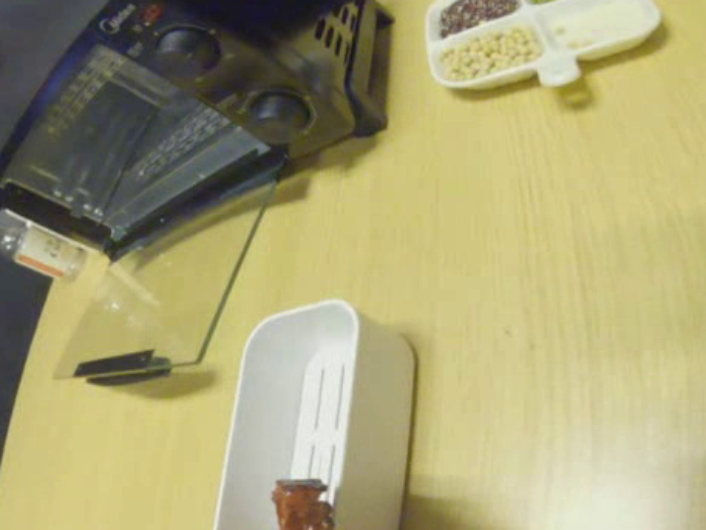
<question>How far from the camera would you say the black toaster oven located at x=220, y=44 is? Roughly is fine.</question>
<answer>Looks like 245 mm.</answer>
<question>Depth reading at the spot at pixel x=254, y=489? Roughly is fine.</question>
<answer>Roughly 202 mm.</answer>
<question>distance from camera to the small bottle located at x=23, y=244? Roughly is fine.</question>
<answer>Around 645 mm.</answer>
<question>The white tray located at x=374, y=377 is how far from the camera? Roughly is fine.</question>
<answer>About 187 mm from the camera.</answer>
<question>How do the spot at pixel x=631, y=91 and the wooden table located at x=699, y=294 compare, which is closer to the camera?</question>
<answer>Closer: the wooden table located at x=699, y=294</answer>
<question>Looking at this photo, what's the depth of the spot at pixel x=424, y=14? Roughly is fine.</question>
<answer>It's 393 mm away.</answer>
